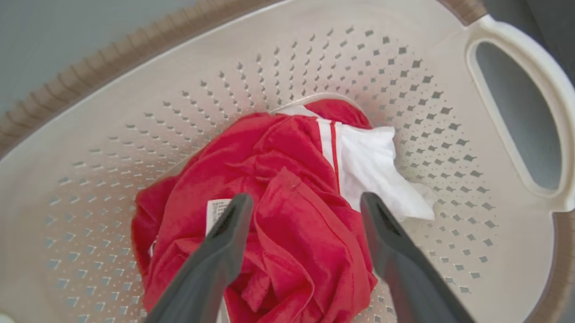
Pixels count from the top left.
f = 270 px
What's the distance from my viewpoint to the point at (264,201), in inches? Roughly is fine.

Somewhere near 7 inches.

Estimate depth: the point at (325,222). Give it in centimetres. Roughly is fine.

It's roughly 17 centimetres from the lens.

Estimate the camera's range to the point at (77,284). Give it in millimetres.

About 173 millimetres from the camera.

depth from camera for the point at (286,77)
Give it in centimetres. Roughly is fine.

Looks like 22 centimetres.

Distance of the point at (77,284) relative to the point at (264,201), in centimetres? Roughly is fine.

~14 centimetres

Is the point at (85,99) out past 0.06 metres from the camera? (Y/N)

Y.

